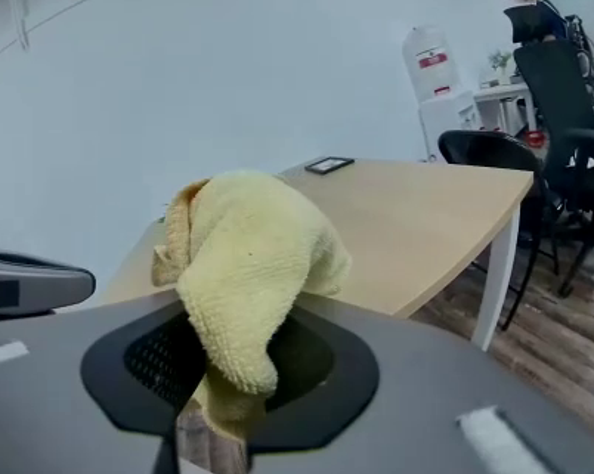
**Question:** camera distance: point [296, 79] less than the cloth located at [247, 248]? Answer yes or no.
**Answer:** no

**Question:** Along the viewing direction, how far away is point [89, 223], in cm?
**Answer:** 87.0 cm

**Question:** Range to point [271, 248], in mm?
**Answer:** 83 mm

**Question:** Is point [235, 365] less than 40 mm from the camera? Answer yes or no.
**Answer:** no

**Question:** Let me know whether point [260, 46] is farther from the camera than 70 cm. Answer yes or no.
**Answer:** yes

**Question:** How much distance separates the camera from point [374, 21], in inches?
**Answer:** 44.2 in

